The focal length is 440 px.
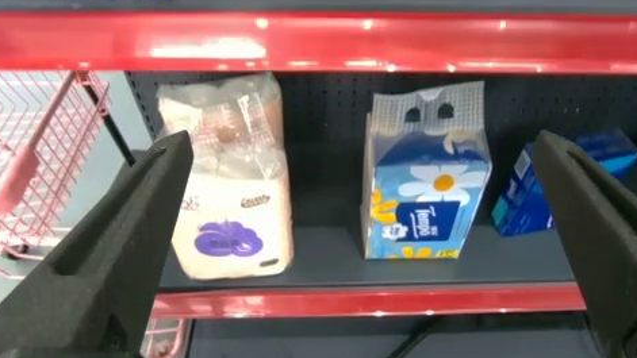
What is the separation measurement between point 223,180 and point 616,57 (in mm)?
385

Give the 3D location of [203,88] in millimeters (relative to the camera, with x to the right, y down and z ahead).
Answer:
(-156, -123, 606)

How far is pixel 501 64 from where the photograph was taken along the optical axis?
1.008 feet

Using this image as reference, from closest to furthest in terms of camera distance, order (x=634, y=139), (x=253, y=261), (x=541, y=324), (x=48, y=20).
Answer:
(x=48, y=20), (x=253, y=261), (x=634, y=139), (x=541, y=324)

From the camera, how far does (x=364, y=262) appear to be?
2.109 ft

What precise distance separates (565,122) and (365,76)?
366 mm

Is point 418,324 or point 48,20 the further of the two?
point 418,324

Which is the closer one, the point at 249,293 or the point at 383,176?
the point at 383,176

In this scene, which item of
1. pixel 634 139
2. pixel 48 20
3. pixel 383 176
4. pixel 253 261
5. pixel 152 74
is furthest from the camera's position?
pixel 634 139

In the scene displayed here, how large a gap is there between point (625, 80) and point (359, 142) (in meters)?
0.44

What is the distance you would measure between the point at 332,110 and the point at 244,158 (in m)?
0.27

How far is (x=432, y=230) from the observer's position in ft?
1.92

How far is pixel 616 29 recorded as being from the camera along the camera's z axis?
11.66 inches

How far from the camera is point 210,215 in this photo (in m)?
0.54

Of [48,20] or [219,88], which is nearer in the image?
[48,20]

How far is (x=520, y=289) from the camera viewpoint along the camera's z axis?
0.61 metres

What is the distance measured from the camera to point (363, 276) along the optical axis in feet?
2.06

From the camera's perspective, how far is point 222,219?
54.5 centimetres

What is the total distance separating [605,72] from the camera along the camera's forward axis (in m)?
0.31

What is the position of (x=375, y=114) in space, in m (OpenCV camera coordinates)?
(0.064, -0.073, 0.502)

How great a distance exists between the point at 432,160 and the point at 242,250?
266mm

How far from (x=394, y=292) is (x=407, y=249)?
6.1 centimetres

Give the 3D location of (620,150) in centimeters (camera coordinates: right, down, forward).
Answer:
(39.3, -3.7, 57.5)
